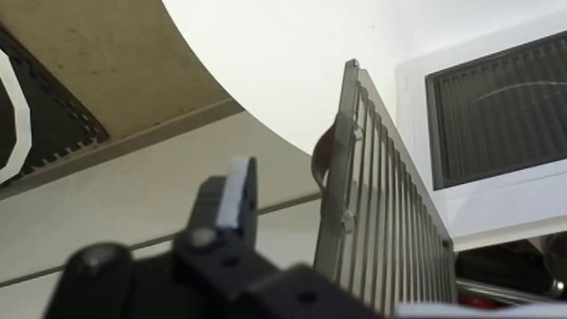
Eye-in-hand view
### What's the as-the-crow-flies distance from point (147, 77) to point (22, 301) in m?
0.74 metres

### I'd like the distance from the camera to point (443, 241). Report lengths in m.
0.47 metres

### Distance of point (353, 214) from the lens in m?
0.29 metres

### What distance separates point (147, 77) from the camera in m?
1.86 metres

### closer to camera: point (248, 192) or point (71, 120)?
point (248, 192)

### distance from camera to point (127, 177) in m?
1.81 metres

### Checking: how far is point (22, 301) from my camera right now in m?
1.64 metres

